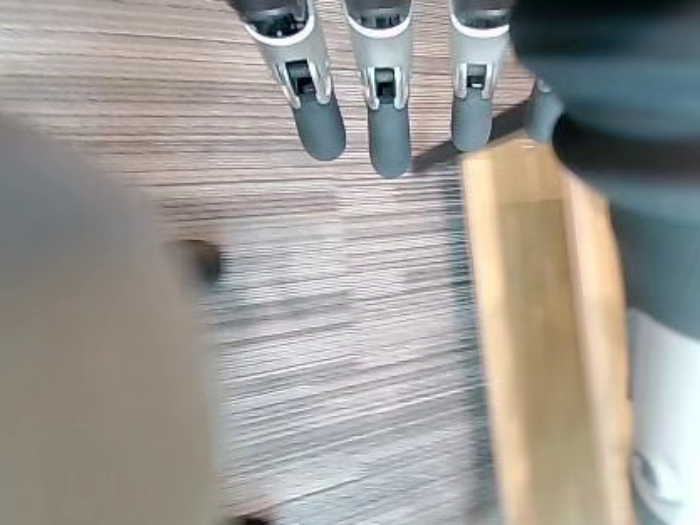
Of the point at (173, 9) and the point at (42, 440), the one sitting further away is the point at (173, 9).
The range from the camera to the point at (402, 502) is 63.5 centimeters.
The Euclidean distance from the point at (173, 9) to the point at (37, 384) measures 53.1 centimeters.
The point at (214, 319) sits 56.3 centimeters from the camera.
